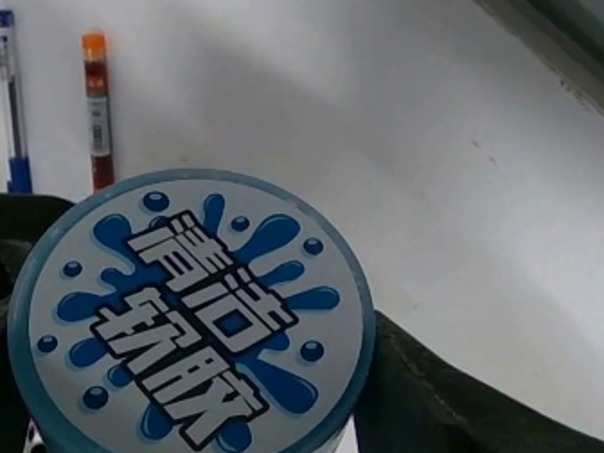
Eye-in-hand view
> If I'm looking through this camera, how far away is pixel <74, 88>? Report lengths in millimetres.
Its depth is about 348 millimetres.
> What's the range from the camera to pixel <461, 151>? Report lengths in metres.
Looks like 0.239 metres.
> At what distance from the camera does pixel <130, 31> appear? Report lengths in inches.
Roughly 12.2 inches.
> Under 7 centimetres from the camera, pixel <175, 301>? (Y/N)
N
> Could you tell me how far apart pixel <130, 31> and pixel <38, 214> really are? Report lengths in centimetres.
That's roughly 13.4 centimetres.
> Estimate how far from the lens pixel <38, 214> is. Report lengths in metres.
I'd estimate 0.204 metres.
